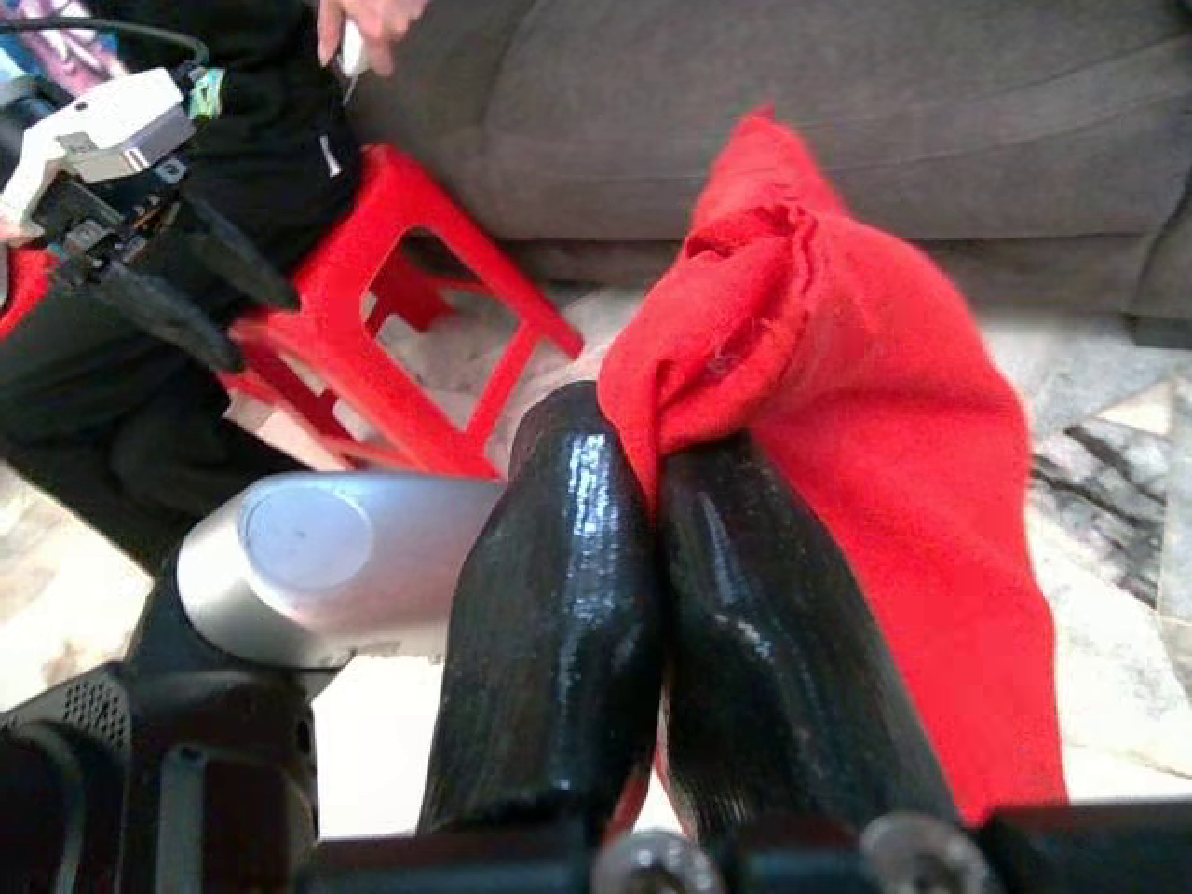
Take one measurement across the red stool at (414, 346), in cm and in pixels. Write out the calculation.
True size: about 30.4 cm
Endpoints: (306, 264), (501, 411)
Apparent size = sqrt((501 - 306)^2 + (411 - 264)^2) = 244 px
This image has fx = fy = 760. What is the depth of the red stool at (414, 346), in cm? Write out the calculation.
Distance from the camera = focal length * true size / apparent size = 760 * 30.4 / 244 = 94.7 cm
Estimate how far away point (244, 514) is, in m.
0.326
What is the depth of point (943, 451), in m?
0.115
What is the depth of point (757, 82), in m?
0.754
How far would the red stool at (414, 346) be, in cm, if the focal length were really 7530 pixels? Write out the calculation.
Distance from the camera = focal length * true size / apparent size = 7530 * 30.4 / 244 = 938.2 cm
